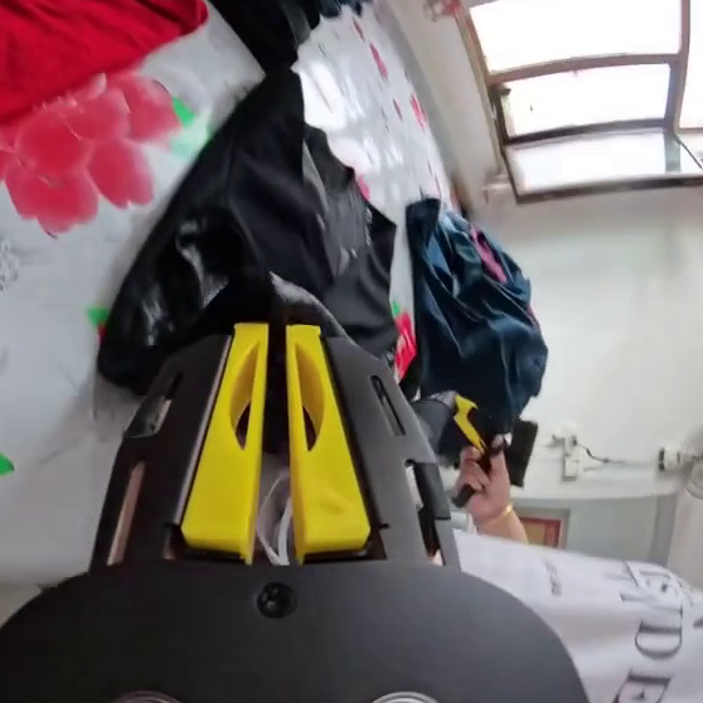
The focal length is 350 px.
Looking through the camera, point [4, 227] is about 129 millimetres away.
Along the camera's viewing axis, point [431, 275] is 918 millimetres out.
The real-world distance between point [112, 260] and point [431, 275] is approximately 823 millimetres.
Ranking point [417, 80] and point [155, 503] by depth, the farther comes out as point [417, 80].
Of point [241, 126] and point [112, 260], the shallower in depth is point [112, 260].
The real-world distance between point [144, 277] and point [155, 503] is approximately 198 millimetres.
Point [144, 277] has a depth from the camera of 209 millimetres.
